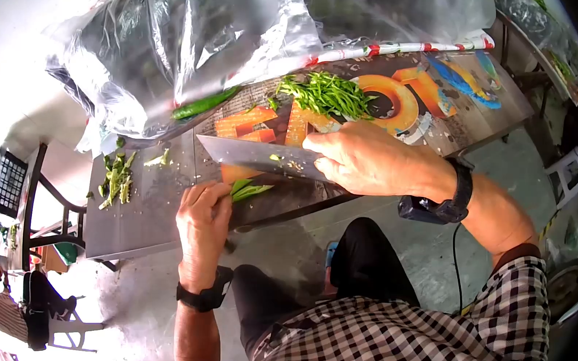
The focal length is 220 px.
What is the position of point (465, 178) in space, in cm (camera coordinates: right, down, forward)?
(16.6, -0.1, 16.1)

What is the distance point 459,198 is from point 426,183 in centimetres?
4.1

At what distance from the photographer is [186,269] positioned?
0.26 m

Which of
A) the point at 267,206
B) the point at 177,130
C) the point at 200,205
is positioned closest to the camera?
the point at 200,205

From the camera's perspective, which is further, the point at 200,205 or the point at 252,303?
the point at 252,303

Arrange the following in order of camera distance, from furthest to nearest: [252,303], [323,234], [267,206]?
[323,234], [252,303], [267,206]

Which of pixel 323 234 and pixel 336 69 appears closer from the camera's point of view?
pixel 336 69

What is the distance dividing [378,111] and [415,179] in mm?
213

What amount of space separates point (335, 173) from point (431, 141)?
0.723 ft

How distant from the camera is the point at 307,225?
39.99 inches

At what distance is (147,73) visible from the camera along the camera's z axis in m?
0.37

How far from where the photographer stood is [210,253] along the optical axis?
259mm

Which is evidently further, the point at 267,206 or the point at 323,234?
the point at 323,234

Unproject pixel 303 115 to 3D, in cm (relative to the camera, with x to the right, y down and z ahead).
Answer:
(2.7, -11.0, 36.8)

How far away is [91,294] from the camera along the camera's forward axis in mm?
996

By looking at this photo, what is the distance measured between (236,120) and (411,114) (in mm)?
316

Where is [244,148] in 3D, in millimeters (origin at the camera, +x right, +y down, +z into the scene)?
(-53, -38, 265)

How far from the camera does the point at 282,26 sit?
275 mm

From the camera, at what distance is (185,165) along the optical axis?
36.5cm

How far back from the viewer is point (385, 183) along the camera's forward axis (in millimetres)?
185

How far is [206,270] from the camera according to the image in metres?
0.26

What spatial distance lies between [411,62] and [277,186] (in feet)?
1.31

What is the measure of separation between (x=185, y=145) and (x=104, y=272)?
1.47 metres
